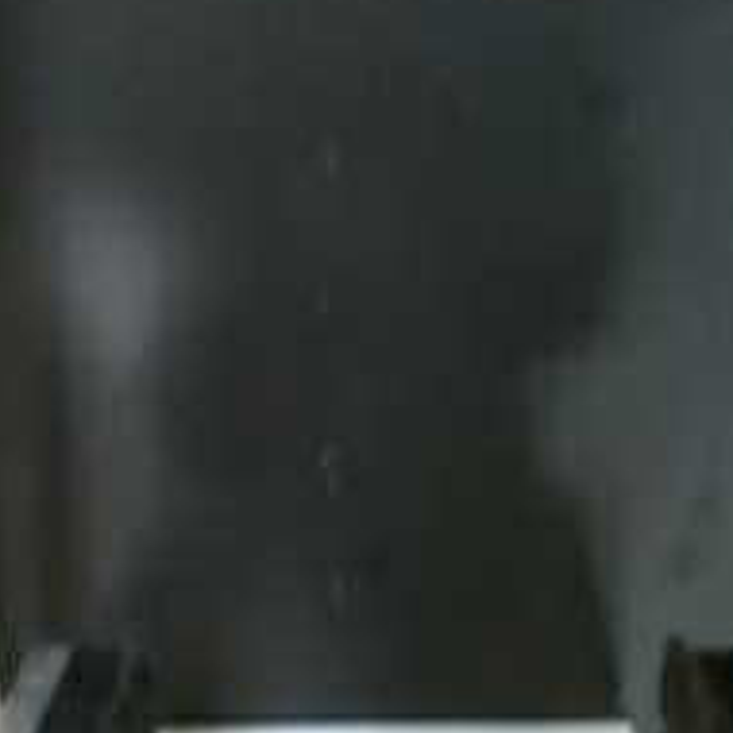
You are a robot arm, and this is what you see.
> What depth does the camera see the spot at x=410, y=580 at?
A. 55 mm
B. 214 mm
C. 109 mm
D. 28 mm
C
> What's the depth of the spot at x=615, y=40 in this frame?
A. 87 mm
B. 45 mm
A
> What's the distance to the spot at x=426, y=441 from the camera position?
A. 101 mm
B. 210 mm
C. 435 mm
A
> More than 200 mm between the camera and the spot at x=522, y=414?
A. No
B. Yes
A
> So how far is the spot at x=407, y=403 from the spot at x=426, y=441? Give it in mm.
6 mm
